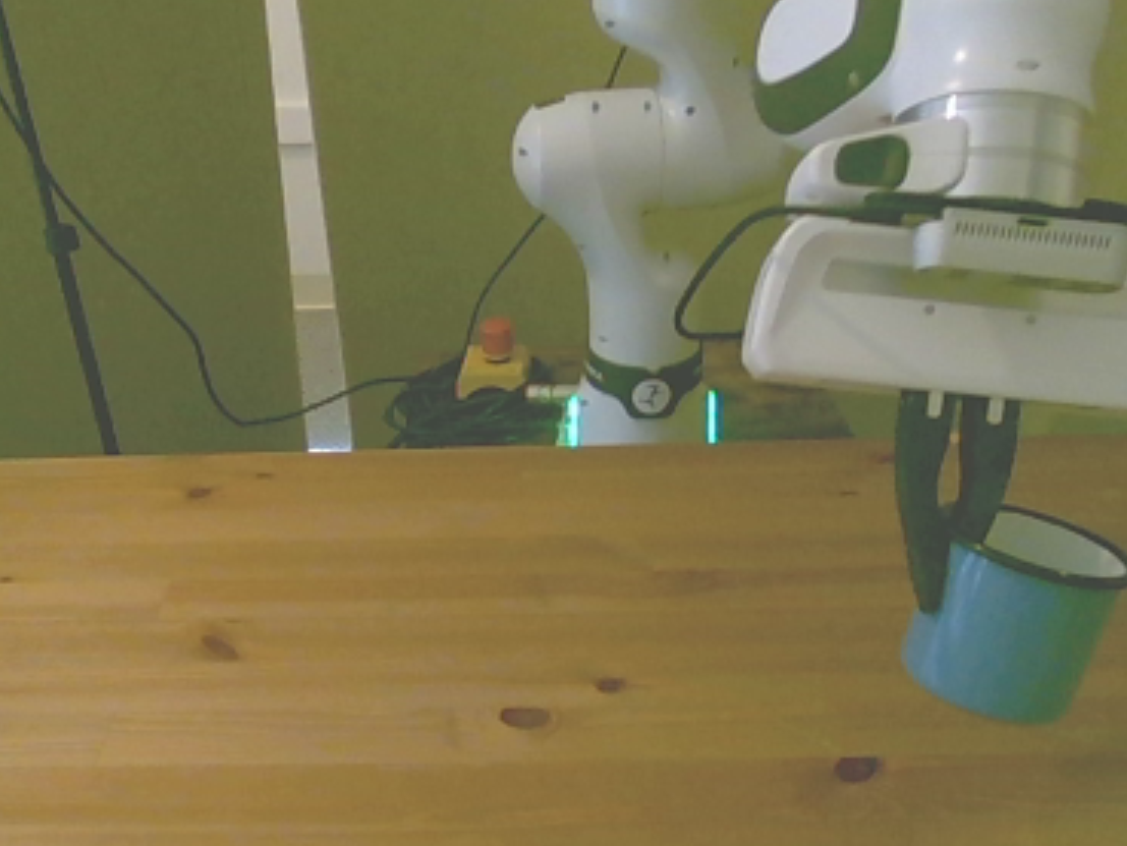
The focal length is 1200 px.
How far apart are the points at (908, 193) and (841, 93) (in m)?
0.084
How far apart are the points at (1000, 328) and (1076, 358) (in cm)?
3.6
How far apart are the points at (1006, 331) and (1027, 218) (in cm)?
4.9
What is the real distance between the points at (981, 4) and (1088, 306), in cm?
14.0
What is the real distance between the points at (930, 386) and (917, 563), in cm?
8.1
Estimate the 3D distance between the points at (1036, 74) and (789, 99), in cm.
12.2
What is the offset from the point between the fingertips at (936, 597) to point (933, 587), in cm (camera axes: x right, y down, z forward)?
-0.6, -0.5, -1.1
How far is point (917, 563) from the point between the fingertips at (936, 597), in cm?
2.0
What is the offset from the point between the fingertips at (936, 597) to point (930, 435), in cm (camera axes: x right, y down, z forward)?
-0.7, -7.4, -1.1
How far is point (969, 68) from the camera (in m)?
0.522
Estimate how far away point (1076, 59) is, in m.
0.520
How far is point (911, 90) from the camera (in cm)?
54.8
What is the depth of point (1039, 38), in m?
0.515
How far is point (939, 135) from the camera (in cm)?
52.2
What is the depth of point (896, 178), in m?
0.526
